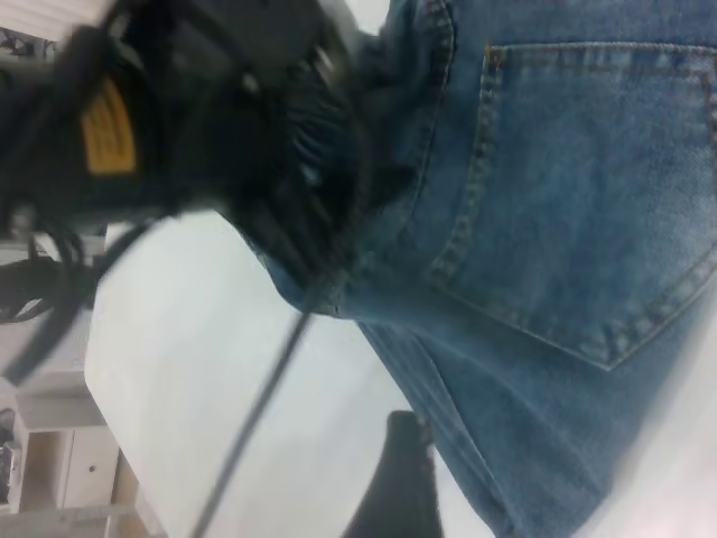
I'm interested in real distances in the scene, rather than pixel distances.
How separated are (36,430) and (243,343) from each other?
3135 mm

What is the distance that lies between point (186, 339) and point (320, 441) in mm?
242

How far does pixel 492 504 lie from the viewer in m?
0.310

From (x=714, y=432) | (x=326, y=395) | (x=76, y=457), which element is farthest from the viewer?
(x=76, y=457)

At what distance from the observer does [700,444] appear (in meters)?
0.240

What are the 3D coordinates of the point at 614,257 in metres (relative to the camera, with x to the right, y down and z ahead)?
(0.104, -0.007, 0.272)

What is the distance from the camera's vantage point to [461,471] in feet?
1.072

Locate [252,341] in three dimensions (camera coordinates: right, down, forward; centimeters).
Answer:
(-7.7, 5.1, 52.5)

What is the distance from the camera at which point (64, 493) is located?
10.553ft

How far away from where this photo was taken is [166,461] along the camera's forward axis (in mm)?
649

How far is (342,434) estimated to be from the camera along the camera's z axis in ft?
1.370

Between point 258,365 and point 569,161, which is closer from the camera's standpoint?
point 569,161

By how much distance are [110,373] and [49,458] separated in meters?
2.857

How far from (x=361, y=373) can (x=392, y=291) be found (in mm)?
70

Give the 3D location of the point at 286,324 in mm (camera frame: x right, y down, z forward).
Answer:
(-47, 35, 485)

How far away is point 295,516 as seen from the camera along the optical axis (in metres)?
0.454

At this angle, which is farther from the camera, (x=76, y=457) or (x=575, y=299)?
(x=76, y=457)

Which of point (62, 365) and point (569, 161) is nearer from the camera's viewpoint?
point (569, 161)

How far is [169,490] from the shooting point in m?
0.634

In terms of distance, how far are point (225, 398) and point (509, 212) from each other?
32.8 cm

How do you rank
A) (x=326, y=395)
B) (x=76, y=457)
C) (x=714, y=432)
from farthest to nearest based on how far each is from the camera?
(x=76, y=457) > (x=326, y=395) > (x=714, y=432)

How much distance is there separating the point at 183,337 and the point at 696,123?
1.625 feet

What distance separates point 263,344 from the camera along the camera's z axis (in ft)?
1.672
